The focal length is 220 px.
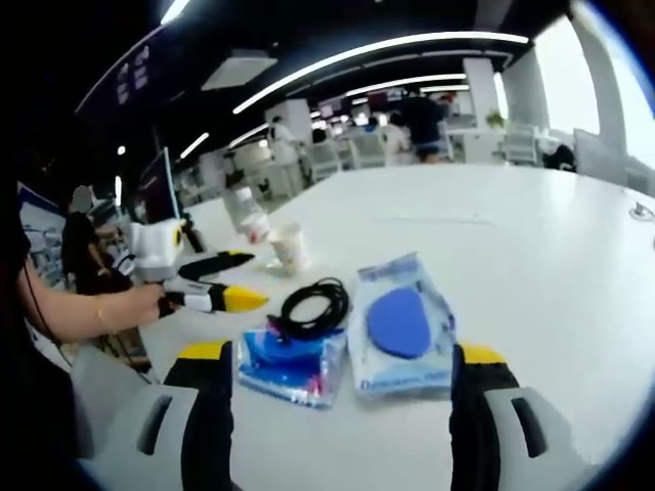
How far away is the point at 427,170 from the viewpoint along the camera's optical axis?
83.7 centimetres

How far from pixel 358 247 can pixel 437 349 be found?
10.84 inches

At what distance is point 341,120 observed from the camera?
123.72 inches

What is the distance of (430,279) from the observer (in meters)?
0.285

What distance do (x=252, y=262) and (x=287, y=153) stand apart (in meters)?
3.297

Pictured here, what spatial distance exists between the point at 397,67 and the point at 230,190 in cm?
540.6

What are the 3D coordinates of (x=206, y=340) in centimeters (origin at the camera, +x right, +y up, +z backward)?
(-23.2, -15.9, -30.6)

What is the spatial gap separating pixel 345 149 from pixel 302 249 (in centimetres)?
291.0

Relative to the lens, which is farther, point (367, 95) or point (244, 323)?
point (367, 95)

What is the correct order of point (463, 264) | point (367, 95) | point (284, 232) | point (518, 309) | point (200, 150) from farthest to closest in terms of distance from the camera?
point (200, 150)
point (367, 95)
point (284, 232)
point (463, 264)
point (518, 309)

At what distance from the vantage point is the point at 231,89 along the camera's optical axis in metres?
2.976

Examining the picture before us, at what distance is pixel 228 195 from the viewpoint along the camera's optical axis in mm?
5093

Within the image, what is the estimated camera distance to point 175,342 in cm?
31.0

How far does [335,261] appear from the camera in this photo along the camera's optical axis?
422mm

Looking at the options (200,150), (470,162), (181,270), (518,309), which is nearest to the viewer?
(518,309)

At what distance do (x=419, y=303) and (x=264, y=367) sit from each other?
214mm

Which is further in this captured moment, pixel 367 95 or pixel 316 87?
pixel 316 87

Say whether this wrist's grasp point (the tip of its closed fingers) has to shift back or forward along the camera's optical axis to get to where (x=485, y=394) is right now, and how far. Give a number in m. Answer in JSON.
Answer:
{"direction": "back", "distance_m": 0.076}

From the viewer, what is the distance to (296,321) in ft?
0.929

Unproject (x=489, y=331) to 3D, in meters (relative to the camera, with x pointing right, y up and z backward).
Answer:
(0.181, -0.098, -0.201)

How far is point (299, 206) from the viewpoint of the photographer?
81.1 cm

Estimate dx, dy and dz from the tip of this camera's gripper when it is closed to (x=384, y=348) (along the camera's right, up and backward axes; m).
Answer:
(0.039, -0.054, -0.093)

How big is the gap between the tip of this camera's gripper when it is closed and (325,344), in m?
0.094

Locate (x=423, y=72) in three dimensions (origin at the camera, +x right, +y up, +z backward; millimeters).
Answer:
(2064, 4344, -3668)

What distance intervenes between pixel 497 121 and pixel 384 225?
3359 millimetres

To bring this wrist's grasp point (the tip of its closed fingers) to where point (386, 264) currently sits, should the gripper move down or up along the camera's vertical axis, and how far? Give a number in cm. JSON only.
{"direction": "up", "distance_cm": 3.3}

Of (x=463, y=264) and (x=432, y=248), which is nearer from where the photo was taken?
(x=463, y=264)
